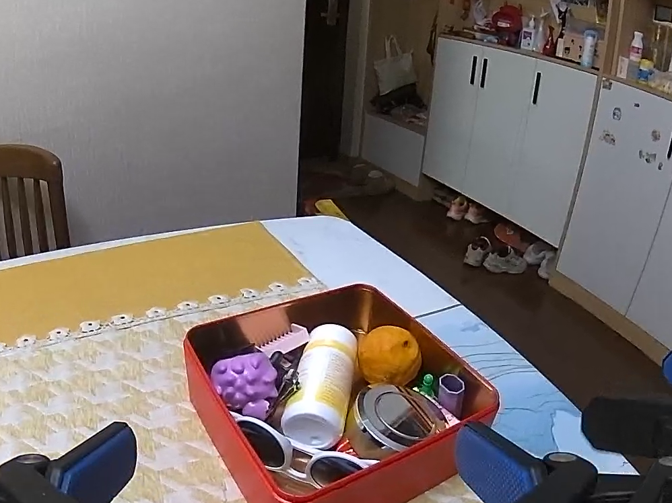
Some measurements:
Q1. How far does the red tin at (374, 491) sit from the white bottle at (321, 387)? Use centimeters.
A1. The distance is about 8.9 centimeters.

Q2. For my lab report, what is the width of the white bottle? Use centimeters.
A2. Around 4.1 centimeters across.

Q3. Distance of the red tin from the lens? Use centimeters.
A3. Close to 30.2 centimeters.

